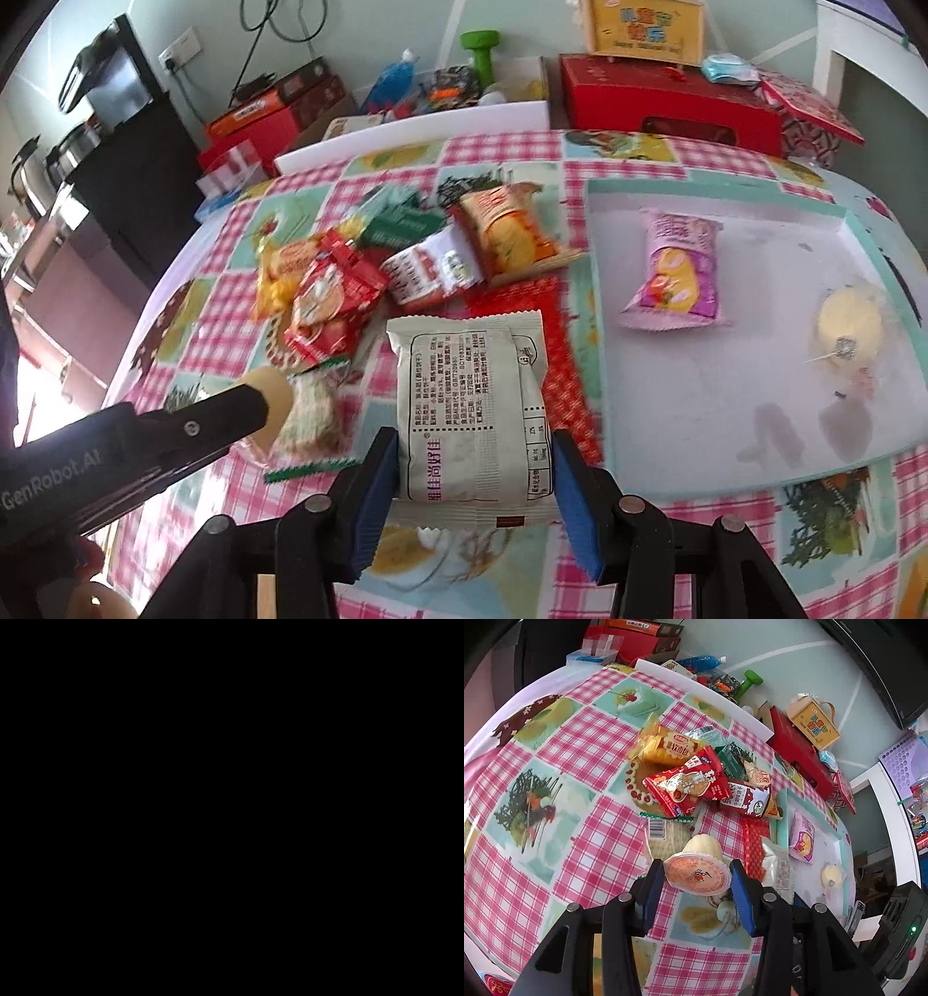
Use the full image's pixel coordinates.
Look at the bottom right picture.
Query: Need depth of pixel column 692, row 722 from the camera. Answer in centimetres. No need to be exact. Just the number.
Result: 30
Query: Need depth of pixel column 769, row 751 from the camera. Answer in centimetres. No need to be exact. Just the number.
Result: 39
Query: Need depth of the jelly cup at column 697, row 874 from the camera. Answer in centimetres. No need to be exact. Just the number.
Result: 11
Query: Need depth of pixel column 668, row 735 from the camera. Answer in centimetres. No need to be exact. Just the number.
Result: 19
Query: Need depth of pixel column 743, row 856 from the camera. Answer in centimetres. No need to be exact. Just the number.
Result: 24
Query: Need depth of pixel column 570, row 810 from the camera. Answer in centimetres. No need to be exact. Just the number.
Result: 16
